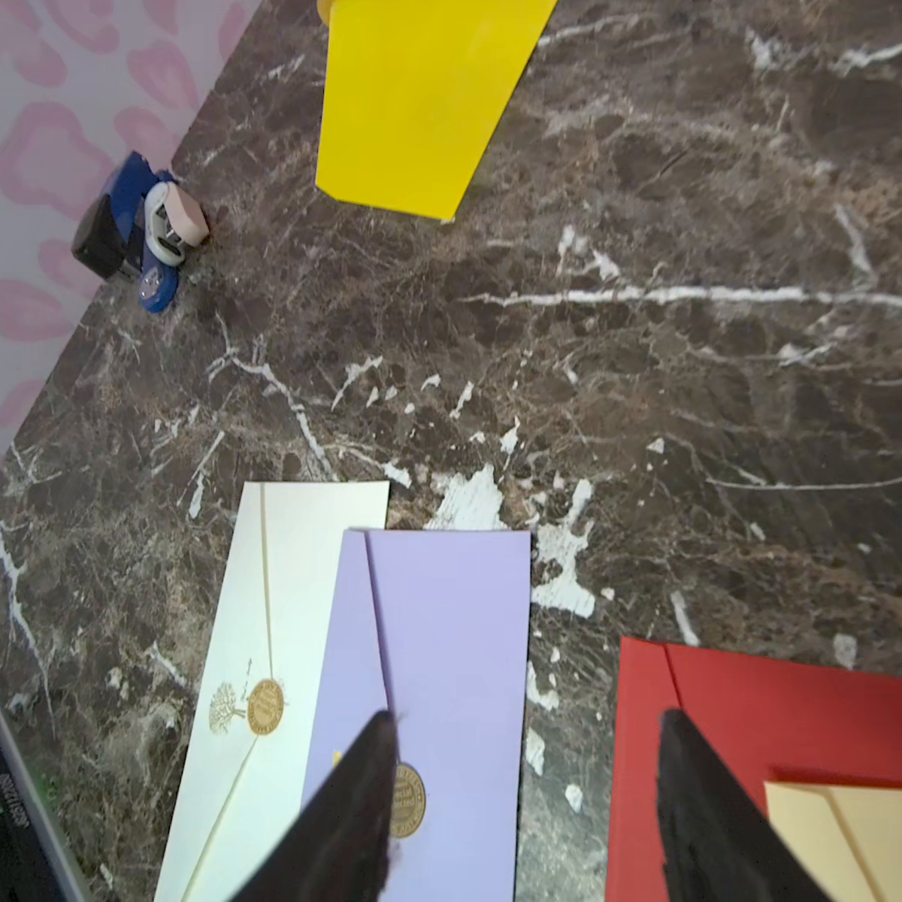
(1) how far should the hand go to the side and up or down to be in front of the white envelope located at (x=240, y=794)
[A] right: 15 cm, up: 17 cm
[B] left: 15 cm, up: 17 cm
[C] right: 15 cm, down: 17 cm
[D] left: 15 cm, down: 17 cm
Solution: D
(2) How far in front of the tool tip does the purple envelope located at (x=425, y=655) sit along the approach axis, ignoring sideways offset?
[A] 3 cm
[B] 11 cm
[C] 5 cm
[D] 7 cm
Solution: B
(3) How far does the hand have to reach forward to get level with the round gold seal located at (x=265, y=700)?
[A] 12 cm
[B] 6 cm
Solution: A
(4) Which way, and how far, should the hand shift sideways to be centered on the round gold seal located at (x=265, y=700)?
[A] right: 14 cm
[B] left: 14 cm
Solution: B
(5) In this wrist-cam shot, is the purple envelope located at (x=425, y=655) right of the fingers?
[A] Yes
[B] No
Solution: B
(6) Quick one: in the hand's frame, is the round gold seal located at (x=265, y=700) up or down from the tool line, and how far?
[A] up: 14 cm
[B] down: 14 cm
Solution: B
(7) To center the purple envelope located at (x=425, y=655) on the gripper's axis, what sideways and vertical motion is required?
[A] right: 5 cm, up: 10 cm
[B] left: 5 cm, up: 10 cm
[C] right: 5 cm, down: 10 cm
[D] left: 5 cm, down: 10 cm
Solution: D
